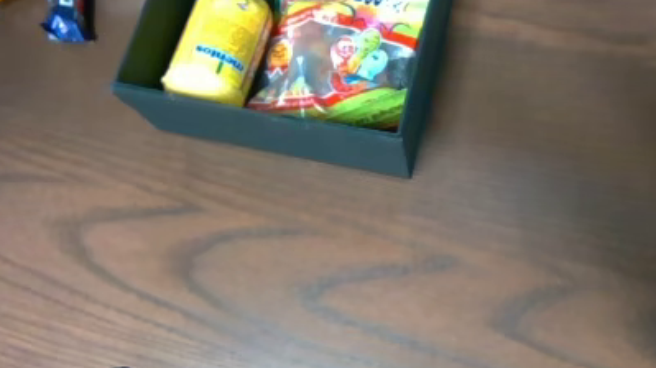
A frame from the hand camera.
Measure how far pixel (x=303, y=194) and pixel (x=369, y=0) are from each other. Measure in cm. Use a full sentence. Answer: In the real scene, pixel (x=303, y=194) and pixel (x=369, y=0) are separated by 15.3 cm, point to point.
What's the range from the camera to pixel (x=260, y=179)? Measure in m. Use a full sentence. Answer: The range from the camera to pixel (x=260, y=179) is 0.414 m.
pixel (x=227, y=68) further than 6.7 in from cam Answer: Yes
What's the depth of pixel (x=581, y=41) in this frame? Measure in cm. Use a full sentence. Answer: Pixel (x=581, y=41) is at a depth of 39.8 cm.
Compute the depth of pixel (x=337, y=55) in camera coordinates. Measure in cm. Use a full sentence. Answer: The z-distance from the camera to pixel (x=337, y=55) is 40.1 cm.
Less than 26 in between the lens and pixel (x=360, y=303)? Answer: Yes
